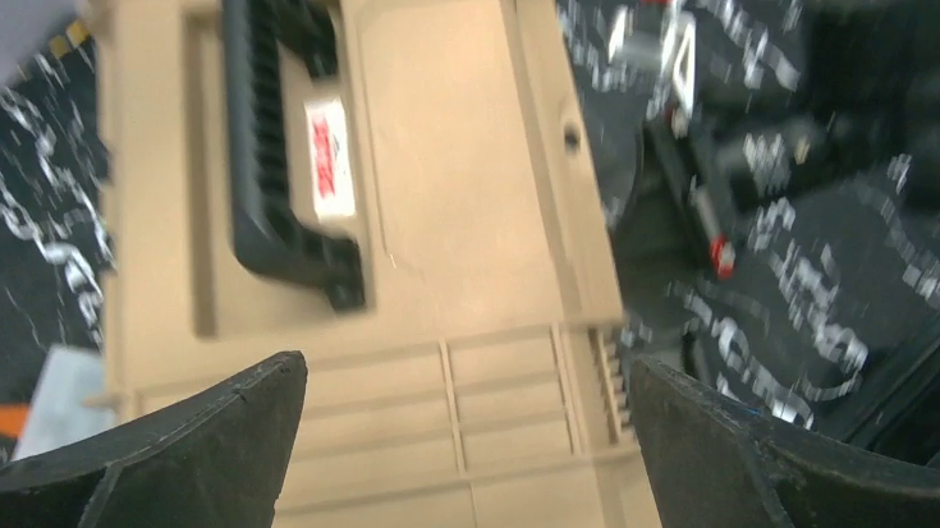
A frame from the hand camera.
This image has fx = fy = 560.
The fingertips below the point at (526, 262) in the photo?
Yes.
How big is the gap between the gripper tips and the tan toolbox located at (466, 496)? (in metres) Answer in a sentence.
Measured at the fingertips, my distance to the tan toolbox located at (466, 496) is 0.090 m.
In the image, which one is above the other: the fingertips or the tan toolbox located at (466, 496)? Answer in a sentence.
In the image, the fingertips are above the tan toolbox located at (466, 496).
